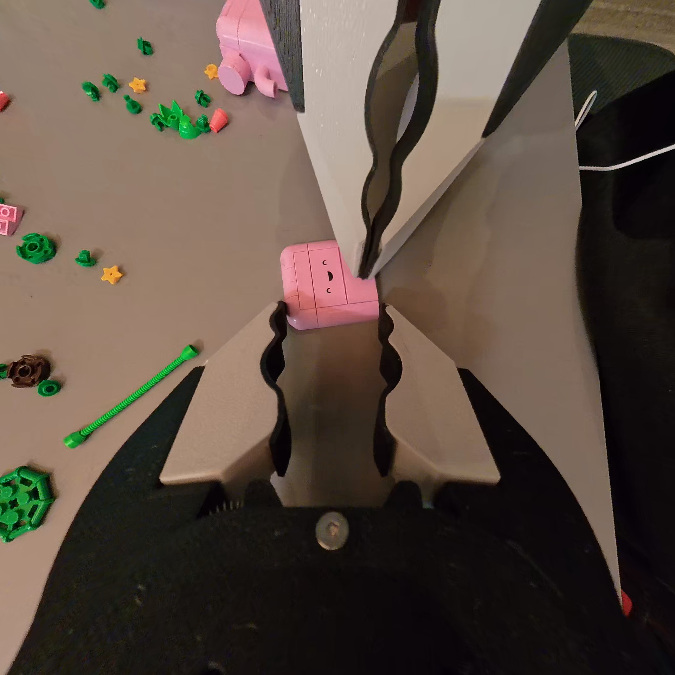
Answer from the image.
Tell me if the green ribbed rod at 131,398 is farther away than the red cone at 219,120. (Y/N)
N
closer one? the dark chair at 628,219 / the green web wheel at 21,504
The green web wheel
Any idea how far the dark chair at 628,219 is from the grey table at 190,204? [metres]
0.25 metres
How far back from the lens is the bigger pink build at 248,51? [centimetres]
17 centimetres
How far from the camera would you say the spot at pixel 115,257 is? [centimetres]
16 centimetres
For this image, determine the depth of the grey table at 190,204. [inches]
6 inches
